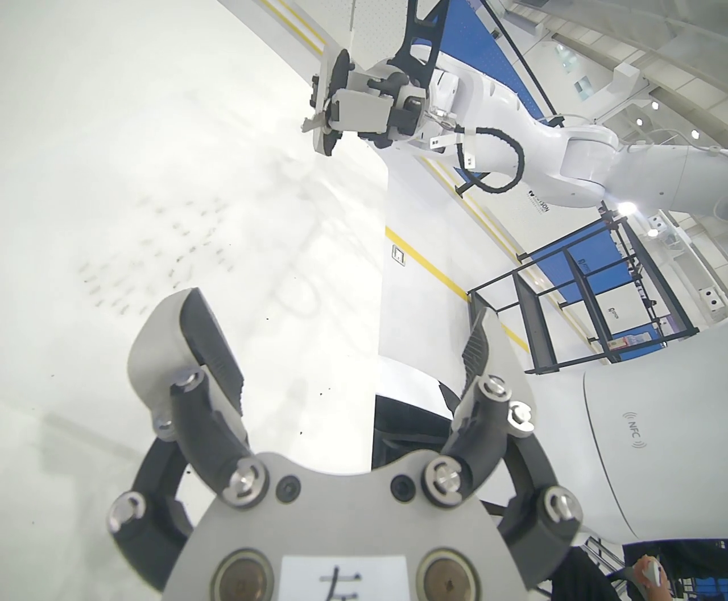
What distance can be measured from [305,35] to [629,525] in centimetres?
336.9

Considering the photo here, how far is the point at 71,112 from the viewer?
0.661 feet

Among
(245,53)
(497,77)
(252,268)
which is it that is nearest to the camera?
(252,268)

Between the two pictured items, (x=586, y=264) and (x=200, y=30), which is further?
(x=586, y=264)

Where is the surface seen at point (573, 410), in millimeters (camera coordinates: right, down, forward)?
(277, 137, 329)

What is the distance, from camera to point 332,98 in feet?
0.516

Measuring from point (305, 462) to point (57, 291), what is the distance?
0.220m

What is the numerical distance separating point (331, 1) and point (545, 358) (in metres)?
3.114

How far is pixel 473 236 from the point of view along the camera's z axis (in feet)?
10.023

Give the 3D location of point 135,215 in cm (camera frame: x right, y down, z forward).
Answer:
(-17.5, -6.8, 20.9)

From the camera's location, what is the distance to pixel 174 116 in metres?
0.268

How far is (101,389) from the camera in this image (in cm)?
16.0

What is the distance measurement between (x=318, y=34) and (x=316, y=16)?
0.124m

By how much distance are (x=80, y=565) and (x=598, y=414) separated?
18.70 inches

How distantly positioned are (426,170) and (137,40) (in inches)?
117.83

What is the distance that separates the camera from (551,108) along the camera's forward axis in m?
2.362

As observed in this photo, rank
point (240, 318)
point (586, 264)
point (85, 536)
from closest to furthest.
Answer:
point (85, 536), point (240, 318), point (586, 264)

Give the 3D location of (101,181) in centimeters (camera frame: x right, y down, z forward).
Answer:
(-19.9, -9.4, 20.1)

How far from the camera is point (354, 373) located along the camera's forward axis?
31.3cm

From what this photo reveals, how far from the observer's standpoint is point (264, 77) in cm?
40.9

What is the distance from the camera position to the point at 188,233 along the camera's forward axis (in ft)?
0.769

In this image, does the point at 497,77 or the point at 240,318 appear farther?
the point at 497,77

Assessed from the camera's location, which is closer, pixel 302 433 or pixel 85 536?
pixel 85 536
